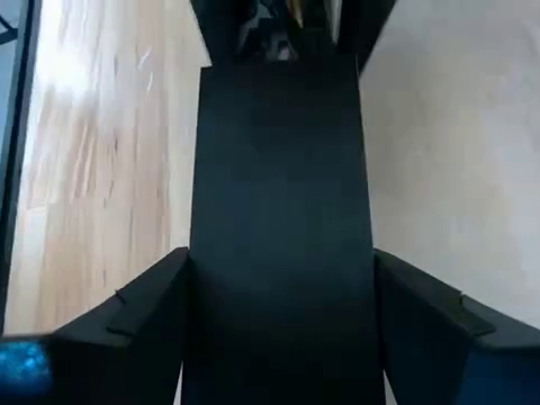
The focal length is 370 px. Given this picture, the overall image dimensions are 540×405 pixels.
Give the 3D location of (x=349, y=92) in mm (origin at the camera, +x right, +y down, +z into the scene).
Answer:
(23, -31, 105)

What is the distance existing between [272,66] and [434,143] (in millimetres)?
80

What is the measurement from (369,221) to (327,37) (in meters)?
0.07

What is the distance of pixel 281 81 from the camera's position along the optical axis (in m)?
0.11

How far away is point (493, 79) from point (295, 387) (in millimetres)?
145

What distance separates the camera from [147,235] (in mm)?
175

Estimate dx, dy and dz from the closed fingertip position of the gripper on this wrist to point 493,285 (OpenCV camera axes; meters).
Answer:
(0.073, 0.010, 0.019)

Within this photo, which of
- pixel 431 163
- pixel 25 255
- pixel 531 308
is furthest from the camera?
pixel 25 255

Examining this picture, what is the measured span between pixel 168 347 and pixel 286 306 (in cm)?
2.8

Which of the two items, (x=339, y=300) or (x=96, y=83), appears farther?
(x=96, y=83)

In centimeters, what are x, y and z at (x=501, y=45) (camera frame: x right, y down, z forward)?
(9.7, -6.6, 15.6)

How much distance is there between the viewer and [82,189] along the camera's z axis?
19.6 cm

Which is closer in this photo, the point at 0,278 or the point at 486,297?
the point at 486,297

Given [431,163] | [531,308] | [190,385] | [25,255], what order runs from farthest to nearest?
[25,255] > [431,163] > [531,308] > [190,385]

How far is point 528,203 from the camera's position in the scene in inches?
5.31

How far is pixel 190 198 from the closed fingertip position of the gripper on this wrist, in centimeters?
8.1

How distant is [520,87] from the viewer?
149 mm

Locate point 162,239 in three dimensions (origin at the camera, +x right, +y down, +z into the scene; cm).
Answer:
(-5.2, 1.8, 17.2)

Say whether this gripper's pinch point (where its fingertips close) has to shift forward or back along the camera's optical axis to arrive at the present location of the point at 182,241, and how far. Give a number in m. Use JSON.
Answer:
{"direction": "forward", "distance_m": 0.059}

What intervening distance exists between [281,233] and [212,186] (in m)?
0.02

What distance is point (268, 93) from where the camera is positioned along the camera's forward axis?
0.11 meters

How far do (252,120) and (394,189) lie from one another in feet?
0.25

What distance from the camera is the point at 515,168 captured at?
0.14 meters

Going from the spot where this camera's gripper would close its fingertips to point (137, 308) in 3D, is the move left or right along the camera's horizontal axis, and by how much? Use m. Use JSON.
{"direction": "left", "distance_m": 0.028}

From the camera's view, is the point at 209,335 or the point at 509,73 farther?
the point at 509,73

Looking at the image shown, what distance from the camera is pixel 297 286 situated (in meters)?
0.09

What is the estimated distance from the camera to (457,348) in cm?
6.5
